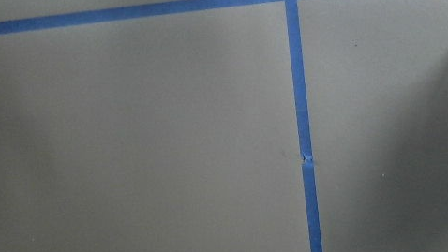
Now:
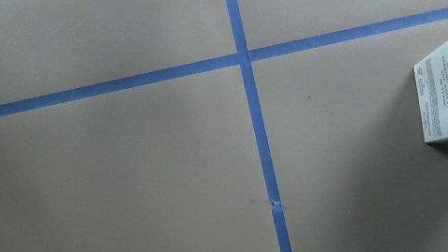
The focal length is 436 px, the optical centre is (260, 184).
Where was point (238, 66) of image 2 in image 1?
[282, 3]
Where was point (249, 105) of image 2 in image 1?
[290, 48]
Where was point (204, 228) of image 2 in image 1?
[228, 176]
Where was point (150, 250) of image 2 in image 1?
[168, 194]
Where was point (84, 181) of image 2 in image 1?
[104, 113]
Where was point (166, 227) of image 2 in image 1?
[188, 171]
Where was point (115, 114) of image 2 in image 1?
[143, 43]
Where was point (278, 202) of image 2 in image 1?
[310, 157]
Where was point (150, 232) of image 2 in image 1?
[170, 175]
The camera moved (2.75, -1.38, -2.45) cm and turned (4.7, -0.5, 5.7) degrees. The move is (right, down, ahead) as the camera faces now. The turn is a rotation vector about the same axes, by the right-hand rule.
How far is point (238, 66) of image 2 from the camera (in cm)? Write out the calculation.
Match in image 1: (282, 3)
Lens distortion: small
Without the rotation = (282, 3) rotated by (-4.7, 0.5, -5.7) degrees = (269, 42)
Shift in x = 269 − 238 = 31 px
Pixels from centre = 269 − 260 = 9 px
Depth = (focal length × move right − pixels from centre × move ahead) ÷ shift = (436 × 2.75 − 9 × (-2.45)) ÷ 31 = (1199 − (-22.05)) ÷ 31 = 1221.05 ÷ 31 = 39.4 cm
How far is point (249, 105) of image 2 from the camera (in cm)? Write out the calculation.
Match in image 1: (290, 48)
Lens distortion: small
Without the rotation = (290, 48) rotated by (-4.7, 0.5, -5.7) degrees = (282, 84)
Shift in x = 282 − 249 = 33 px
Pixels from centre = 282 − 260 = 22 px
Depth = (focal length × move right − pixels from centre × move ahead) ÷ shift = (436 × 2.75 − 22 × (-2.45)) ÷ 33 = (1199 − (-53.9)) ÷ 33 = 1252.9 ÷ 33 = 38.0 cm
